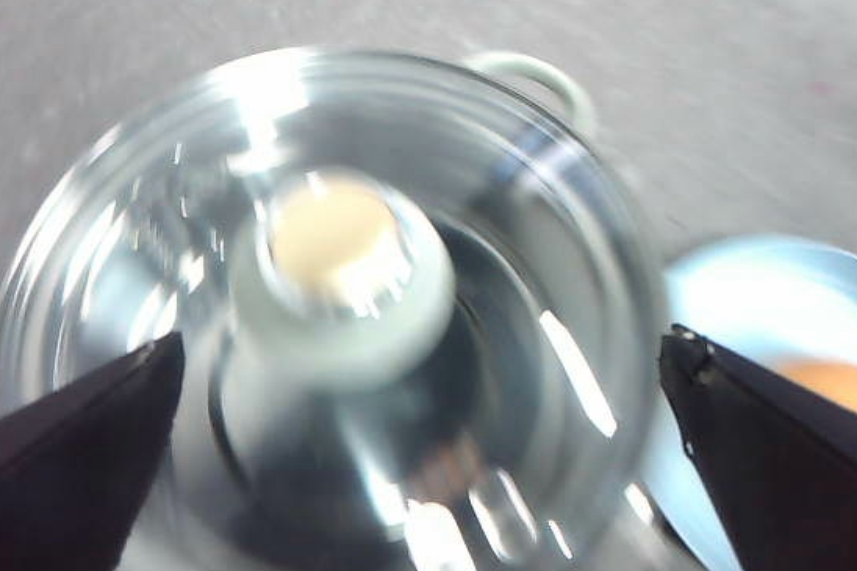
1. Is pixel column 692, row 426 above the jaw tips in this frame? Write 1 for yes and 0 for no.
0
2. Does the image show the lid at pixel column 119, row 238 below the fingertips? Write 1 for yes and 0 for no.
0
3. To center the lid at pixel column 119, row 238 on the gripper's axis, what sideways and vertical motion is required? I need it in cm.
left: 12.1 / down: 3.8
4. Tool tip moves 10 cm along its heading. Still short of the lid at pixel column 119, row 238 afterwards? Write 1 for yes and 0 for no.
1
